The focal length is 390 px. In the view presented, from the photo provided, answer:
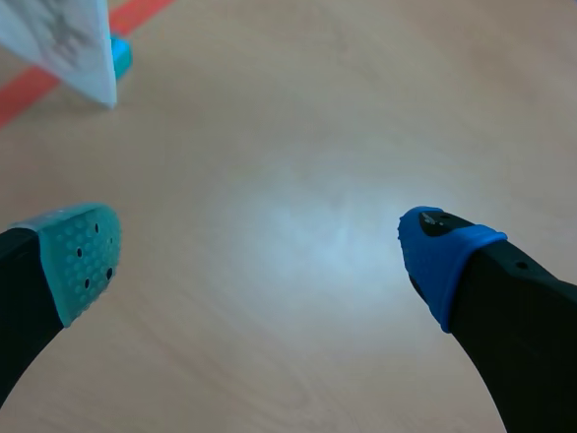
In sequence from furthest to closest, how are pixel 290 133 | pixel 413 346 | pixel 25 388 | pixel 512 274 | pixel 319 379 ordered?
pixel 290 133, pixel 413 346, pixel 319 379, pixel 25 388, pixel 512 274

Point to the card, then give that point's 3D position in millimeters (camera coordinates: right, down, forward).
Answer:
[59,26], at (-121, -100, 201)

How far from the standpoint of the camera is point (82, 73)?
0.228 m

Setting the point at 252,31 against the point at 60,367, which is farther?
the point at 252,31

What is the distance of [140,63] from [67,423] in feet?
0.714

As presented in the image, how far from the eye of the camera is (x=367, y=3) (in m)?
0.336

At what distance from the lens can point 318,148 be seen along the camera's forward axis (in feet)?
0.915

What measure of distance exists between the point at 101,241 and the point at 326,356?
0.169 metres

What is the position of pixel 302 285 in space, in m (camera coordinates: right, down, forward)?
(0.009, 0.044, 0.247)

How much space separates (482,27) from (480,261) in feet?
1.240

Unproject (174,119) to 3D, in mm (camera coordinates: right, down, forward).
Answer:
(-75, -64, 255)

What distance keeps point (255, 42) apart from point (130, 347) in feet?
0.744

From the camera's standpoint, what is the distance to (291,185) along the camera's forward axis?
265 mm

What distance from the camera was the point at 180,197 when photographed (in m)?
0.241

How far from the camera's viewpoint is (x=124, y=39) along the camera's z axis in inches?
10.29

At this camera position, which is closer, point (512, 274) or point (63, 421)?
point (512, 274)

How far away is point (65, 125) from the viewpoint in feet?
0.769

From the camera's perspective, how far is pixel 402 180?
291 mm
